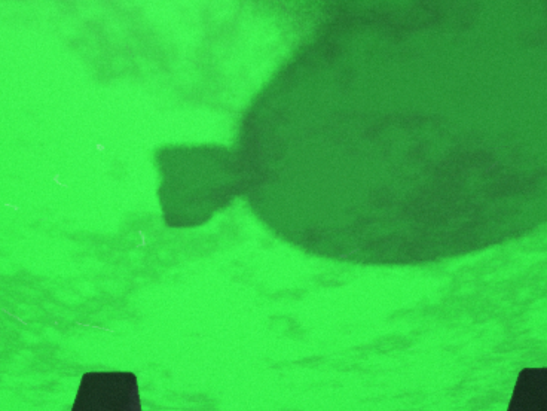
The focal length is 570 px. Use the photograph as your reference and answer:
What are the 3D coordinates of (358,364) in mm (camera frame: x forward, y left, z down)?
(210, -31, 57)

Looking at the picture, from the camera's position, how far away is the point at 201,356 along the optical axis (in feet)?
0.650

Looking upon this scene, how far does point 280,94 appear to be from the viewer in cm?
10.9

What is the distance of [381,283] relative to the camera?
166 millimetres

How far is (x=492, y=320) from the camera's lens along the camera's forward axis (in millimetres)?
188

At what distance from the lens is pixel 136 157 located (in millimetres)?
121

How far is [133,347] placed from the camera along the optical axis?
19.0cm

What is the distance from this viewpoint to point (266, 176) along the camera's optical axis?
0.128 metres

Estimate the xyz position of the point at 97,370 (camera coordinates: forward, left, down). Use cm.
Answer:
(20.2, 6.2, 5.8)

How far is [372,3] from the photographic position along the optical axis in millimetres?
95

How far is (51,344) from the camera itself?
186 millimetres

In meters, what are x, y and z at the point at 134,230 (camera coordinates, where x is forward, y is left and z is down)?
(0.140, 0.034, 0.006)
